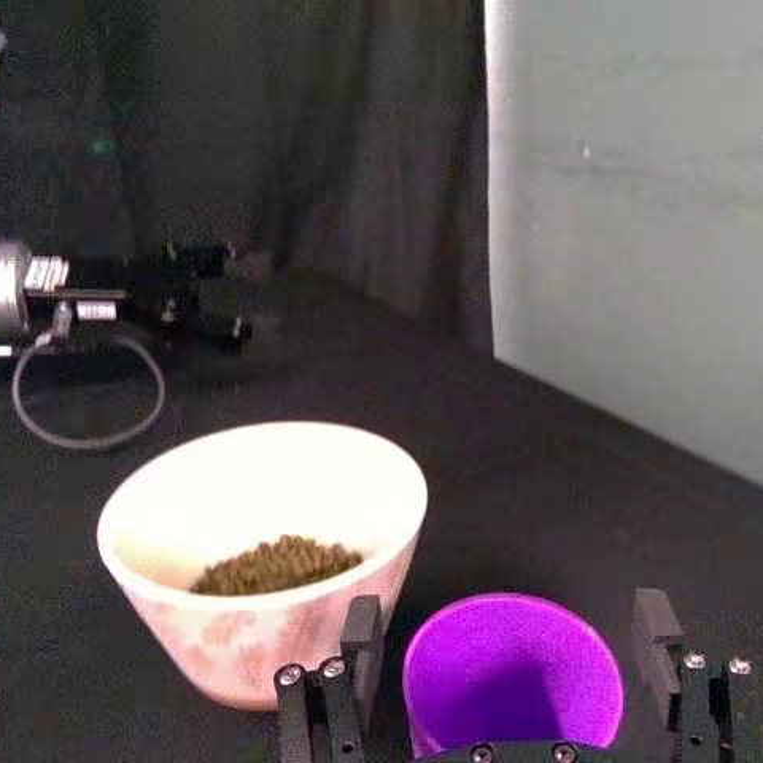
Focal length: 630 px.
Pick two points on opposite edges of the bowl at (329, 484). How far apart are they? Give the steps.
Physical size ≈ 12.9 cm
Edge pixels: (149, 630), (400, 447)
Apparent size = sqrt((400 - 149)^2 + (630 - 447)^2) = 311 px
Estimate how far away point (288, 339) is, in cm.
65.9
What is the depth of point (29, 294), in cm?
37.7
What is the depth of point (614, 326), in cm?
87.0
